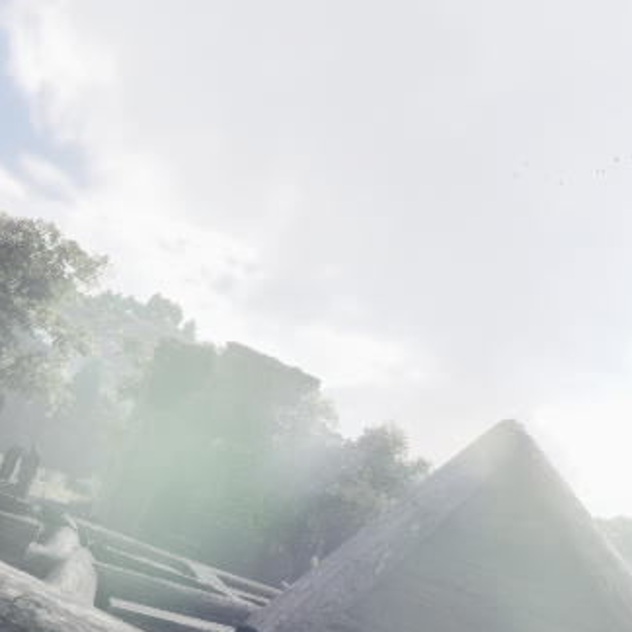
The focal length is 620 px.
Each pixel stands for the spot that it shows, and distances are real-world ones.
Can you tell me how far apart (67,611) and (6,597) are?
0.17 meters

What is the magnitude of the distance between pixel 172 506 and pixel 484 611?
2477 cm

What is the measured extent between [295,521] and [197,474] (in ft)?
23.8

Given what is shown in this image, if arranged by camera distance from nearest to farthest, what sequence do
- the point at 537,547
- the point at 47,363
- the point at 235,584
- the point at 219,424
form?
the point at 537,547, the point at 235,584, the point at 47,363, the point at 219,424

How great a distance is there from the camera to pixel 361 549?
17.1 feet

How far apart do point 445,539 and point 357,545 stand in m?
3.55

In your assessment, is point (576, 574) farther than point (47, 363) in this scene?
No

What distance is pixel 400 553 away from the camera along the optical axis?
216 inches

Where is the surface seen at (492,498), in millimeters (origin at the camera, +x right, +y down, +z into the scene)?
(2349, 2449, 7761)

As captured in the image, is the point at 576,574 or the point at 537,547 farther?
the point at 537,547

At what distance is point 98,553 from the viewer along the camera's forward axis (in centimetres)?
789

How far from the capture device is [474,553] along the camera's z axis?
7.48m

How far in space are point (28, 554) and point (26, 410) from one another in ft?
177

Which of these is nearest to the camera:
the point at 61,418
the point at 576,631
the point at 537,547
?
the point at 576,631

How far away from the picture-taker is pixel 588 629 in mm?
5214

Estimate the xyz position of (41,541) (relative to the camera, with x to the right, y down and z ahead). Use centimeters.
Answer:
(-341, 292, 801)

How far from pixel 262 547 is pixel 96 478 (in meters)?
34.4

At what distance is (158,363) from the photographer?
1139 inches

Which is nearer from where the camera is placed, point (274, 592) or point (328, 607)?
point (328, 607)

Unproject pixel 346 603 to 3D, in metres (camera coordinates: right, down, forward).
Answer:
(0.25, 2.42, 4.87)

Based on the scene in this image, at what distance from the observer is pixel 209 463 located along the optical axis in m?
24.8

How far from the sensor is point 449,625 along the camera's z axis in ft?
23.5

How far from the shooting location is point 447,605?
7.42 m
